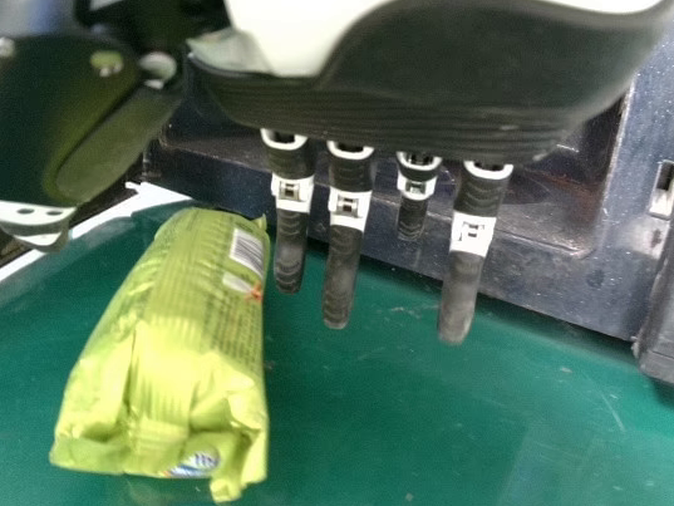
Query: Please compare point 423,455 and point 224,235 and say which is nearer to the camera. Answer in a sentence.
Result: From the camera's viewpoint, the closer of point 423,455 and point 224,235 is point 423,455.
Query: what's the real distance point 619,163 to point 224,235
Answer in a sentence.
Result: The actual distance between point 619,163 and point 224,235 is close to 177 millimeters.
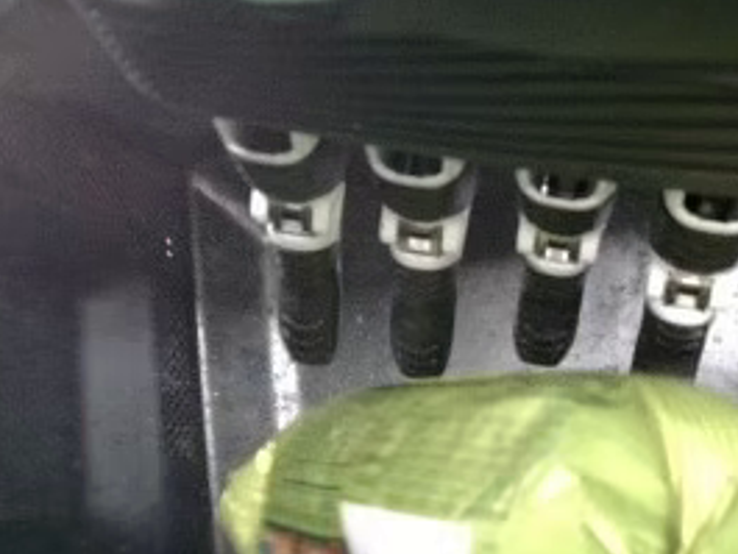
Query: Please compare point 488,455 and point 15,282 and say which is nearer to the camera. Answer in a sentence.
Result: From the camera's viewpoint, the closer of point 488,455 and point 15,282 is point 488,455.
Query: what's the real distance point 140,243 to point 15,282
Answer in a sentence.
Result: The actual distance between point 140,243 and point 15,282 is close to 67 millimeters.
